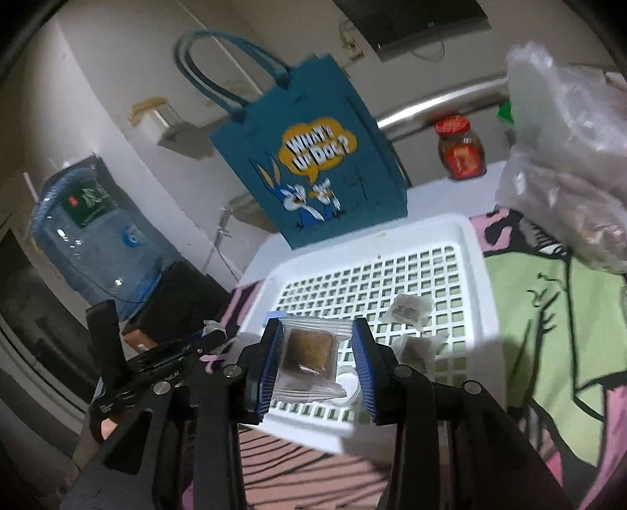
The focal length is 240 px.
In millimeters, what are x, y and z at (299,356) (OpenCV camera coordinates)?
(-8, 45, 110)

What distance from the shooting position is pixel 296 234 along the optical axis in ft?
1.614

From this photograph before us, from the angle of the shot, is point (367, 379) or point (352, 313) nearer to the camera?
point (367, 379)

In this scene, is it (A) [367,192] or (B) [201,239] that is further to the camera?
(B) [201,239]

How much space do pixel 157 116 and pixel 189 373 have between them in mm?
568

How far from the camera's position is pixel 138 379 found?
15.8 centimetres

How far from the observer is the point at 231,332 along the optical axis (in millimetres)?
415

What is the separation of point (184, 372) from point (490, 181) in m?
0.483

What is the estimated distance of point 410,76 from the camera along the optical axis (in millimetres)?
985

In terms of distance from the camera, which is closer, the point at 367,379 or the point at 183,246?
the point at 367,379

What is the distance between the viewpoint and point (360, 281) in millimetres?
304

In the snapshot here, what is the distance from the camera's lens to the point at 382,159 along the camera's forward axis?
1.098 feet

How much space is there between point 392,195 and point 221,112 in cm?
63.8

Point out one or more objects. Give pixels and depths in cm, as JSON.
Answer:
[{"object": "packet", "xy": [310, 349], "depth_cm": 11.0}, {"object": "red-lidded jar", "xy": [461, 149], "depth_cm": 30.0}]

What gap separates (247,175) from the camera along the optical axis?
42.4 centimetres

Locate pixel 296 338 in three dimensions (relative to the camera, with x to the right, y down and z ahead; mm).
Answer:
(-9, 37, 116)

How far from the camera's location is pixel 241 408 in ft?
0.211

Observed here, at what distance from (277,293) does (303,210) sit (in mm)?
167
